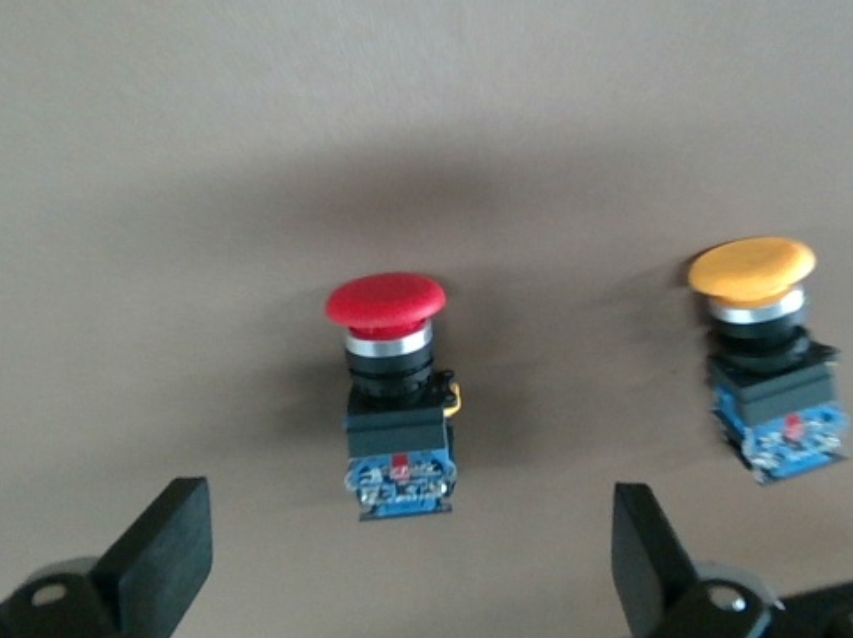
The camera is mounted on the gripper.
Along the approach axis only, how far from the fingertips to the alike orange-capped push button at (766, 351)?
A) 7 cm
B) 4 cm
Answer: A)
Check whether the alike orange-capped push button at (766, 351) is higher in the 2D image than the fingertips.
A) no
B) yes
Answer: B)
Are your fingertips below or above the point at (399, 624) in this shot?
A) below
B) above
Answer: B)
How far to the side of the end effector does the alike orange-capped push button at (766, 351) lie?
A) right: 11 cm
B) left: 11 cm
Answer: A)
